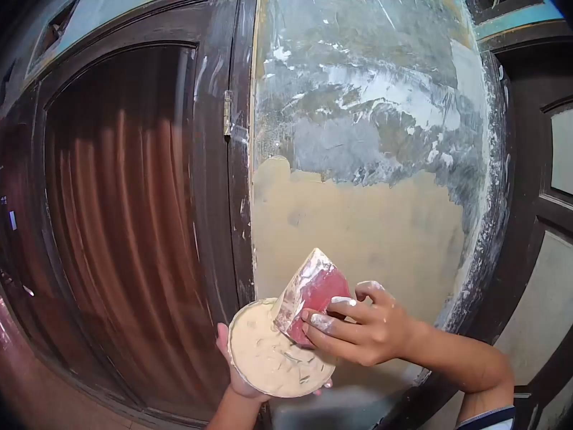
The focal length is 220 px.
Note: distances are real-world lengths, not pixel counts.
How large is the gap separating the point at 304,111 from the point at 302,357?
0.38 metres

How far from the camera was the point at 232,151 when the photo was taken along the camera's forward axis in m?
0.37

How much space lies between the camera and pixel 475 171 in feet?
1.26

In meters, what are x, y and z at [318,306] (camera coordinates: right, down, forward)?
(0.040, 0.112, 0.253)

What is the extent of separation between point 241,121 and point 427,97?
14.93 inches

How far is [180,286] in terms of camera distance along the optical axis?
26.71 inches

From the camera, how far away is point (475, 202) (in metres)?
0.41

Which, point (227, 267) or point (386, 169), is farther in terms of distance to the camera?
point (227, 267)

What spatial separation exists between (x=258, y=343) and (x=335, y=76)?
1.453ft

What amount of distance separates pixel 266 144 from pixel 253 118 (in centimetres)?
5.2

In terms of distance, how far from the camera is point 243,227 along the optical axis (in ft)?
1.32

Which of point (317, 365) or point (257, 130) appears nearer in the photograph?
point (317, 365)

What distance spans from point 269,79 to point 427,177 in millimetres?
365

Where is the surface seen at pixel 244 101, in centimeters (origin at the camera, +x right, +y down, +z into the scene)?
(-7.4, -19.7, 34.2)

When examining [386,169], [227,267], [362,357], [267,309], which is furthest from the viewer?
[227,267]

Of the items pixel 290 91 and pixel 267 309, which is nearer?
pixel 267 309

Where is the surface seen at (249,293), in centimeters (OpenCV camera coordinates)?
(-7.9, 16.4, 43.9)

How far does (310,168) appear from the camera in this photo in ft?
1.24

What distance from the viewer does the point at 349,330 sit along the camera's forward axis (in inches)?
7.76

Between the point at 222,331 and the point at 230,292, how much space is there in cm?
20.8

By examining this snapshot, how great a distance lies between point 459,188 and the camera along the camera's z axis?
15.57 inches

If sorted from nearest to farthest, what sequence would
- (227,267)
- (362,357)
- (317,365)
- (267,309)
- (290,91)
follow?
(362,357), (317,365), (267,309), (290,91), (227,267)

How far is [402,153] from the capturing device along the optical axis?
373 millimetres
